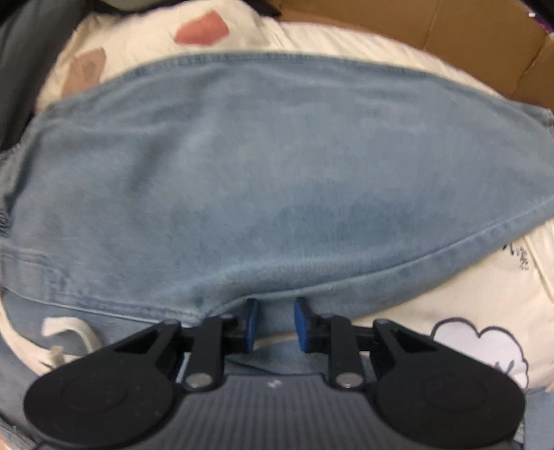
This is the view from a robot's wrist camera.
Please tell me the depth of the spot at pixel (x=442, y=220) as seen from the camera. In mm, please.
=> Its depth is about 181mm.
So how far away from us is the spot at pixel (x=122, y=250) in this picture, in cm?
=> It's roughly 17.0cm from the lens.
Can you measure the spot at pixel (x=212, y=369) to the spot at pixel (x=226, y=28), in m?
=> About 0.342m, straight-line.
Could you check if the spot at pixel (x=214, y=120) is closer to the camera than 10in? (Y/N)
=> Y
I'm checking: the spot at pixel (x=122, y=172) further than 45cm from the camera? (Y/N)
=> N
